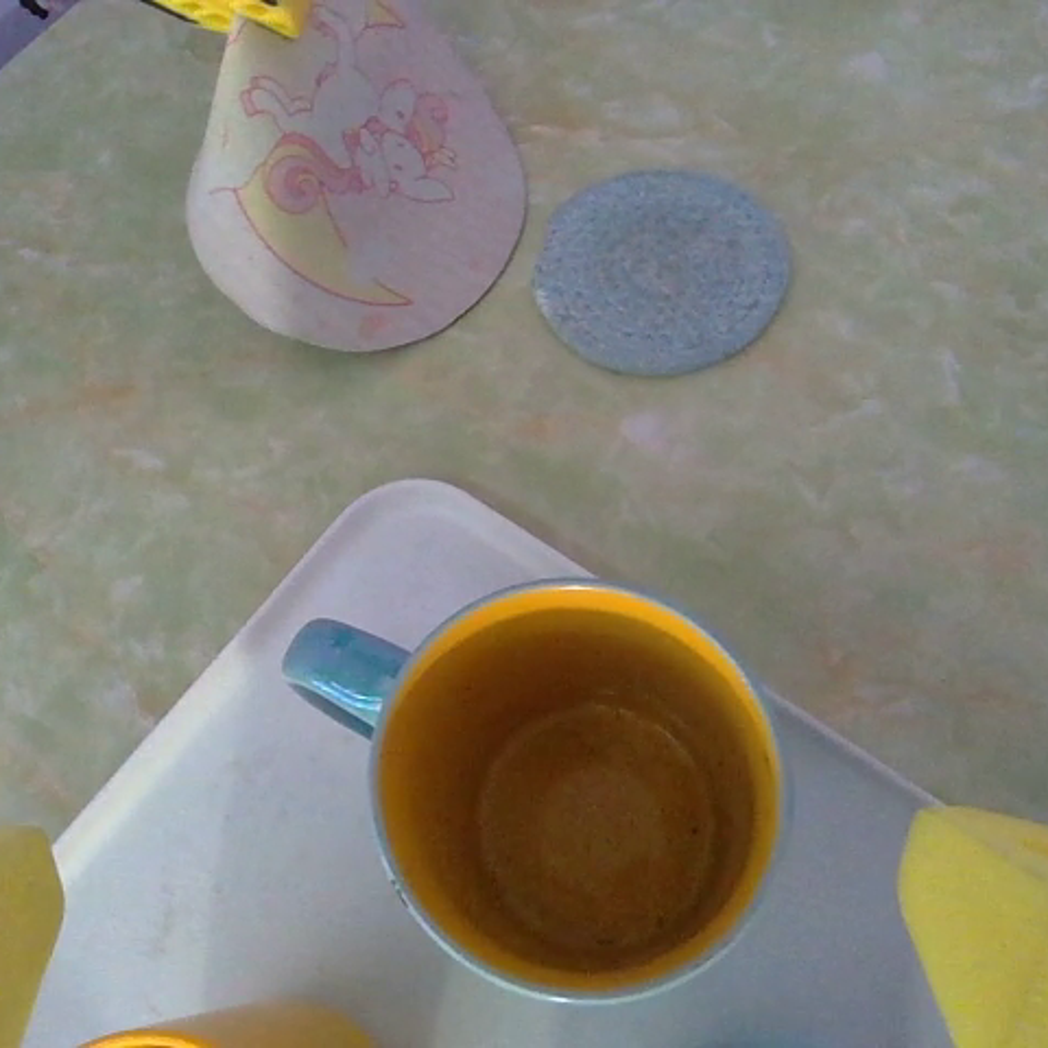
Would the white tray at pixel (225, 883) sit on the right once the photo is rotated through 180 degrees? yes
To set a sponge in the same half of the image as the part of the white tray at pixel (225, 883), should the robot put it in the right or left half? left
